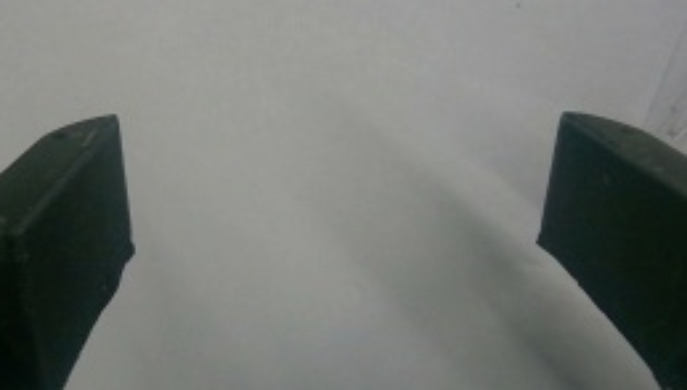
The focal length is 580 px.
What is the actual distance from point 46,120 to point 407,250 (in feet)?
0.424

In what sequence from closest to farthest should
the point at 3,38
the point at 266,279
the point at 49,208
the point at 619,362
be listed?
the point at 49,208 < the point at 619,362 < the point at 266,279 < the point at 3,38

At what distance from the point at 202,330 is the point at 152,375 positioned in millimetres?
17

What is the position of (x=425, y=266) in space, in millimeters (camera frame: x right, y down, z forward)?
(19, 17, 138)

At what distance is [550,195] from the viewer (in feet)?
0.346

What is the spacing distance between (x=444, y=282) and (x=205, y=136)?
80mm

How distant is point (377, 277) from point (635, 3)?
0.095 m

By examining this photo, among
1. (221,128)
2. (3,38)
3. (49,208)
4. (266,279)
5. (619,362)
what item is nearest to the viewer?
(49,208)

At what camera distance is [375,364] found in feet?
0.436

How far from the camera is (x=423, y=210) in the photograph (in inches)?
5.64

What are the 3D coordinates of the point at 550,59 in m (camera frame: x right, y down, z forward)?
(0.052, -0.035, 0.149)

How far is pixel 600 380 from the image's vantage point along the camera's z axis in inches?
4.79

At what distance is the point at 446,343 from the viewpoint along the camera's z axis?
0.430ft

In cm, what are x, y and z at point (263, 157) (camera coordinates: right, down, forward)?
(-2.2, -1.0, 15.9)

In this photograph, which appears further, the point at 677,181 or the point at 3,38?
the point at 3,38

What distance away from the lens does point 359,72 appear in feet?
0.531

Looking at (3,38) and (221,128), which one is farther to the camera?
(3,38)

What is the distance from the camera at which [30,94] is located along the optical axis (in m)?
0.192

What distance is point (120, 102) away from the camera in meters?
0.180

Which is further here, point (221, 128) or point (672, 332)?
point (221, 128)

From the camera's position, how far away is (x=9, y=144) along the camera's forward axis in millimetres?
186

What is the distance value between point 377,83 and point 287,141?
0.030 meters

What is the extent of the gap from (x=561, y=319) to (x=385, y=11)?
0.095 m
